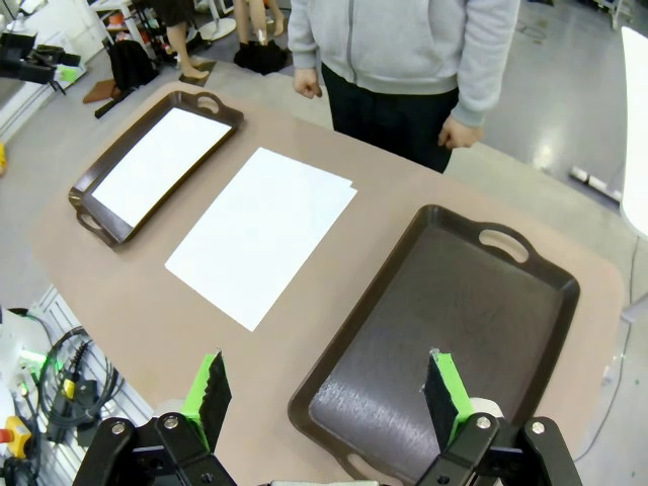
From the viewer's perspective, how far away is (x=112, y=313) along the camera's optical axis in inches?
22.51

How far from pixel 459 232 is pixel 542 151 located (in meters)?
1.589

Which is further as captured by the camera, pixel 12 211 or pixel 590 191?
pixel 12 211

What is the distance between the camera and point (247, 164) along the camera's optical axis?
0.685 m

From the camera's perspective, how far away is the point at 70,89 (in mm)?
2953

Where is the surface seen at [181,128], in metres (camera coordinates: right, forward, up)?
(-0.336, 0.770, 0.294)

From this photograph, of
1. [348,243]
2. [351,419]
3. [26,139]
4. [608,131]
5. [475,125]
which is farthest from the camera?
[26,139]

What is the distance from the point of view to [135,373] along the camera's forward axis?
0.515 m

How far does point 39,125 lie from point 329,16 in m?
3.728

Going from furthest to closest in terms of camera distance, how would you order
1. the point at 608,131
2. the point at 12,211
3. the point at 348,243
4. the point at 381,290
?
the point at 12,211 → the point at 608,131 → the point at 348,243 → the point at 381,290

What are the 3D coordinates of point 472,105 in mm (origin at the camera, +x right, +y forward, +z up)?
(282, 628, 287)

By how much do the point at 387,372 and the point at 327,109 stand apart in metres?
1.839

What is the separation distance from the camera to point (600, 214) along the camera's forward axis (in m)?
1.479

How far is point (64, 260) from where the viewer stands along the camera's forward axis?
64.5 centimetres

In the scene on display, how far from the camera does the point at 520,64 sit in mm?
2089

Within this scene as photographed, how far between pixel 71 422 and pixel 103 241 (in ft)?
1.284

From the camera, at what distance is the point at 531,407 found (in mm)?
394

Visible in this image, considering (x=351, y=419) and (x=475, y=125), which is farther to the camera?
(x=475, y=125)

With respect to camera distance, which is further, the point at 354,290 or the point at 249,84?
the point at 249,84

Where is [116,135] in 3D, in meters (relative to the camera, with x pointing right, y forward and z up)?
(-0.556, 0.823, 0.316)

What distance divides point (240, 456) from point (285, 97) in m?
2.100

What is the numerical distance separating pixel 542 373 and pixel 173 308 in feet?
1.866

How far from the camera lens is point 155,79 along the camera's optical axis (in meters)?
2.605
